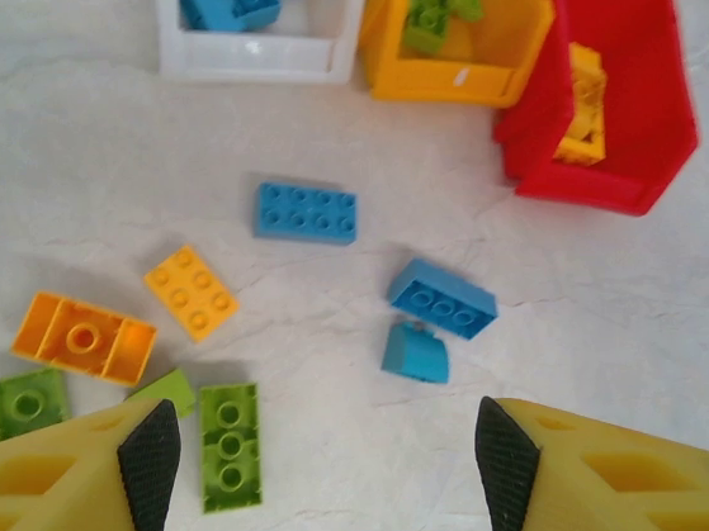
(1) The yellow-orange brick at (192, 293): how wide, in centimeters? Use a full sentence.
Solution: To grasp the yellow-orange brick at (192, 293), the gripper must open about 3.1 centimeters.
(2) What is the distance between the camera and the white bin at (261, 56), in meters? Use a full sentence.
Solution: The white bin at (261, 56) sits 0.307 meters from the camera.
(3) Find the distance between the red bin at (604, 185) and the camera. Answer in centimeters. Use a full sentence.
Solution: Seen from the camera, the red bin at (604, 185) lies at a depth of 36.1 centimeters.
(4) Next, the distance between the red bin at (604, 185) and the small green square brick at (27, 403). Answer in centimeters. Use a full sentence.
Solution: distance from the red bin at (604, 185) to the small green square brick at (27, 403) is roughly 38.9 centimeters
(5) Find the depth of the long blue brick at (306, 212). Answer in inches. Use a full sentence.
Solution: From the lens, the long blue brick at (306, 212) is about 12.2 inches away.
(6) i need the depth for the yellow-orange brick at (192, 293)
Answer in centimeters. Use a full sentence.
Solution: The yellow-orange brick at (192, 293) has a depth from the camera of 27.9 centimeters.
